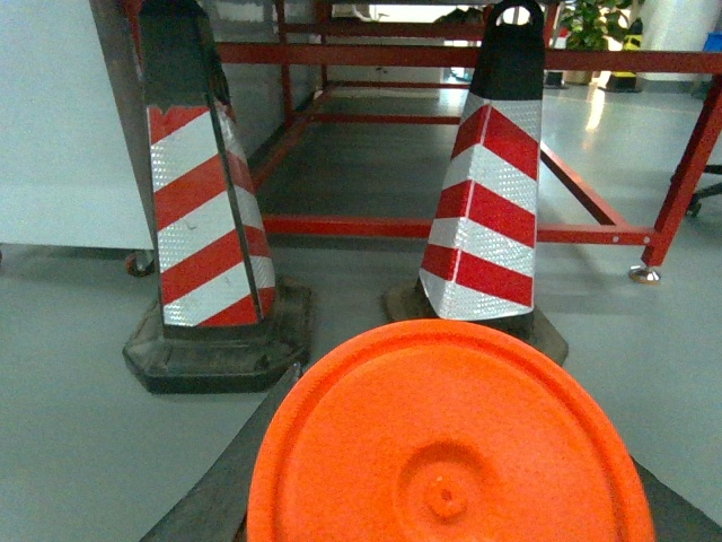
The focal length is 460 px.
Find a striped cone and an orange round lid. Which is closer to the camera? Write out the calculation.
Striped cone: pixel (227, 328), depth ≈ 89.5 cm
Orange round lid: pixel (434, 429), depth ≈ 6.5 cm
Compare the depths: 6.5 < 89.5
Closer to the camera: orange round lid
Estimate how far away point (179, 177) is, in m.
0.77
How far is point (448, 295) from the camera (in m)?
0.91
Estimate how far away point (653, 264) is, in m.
1.24
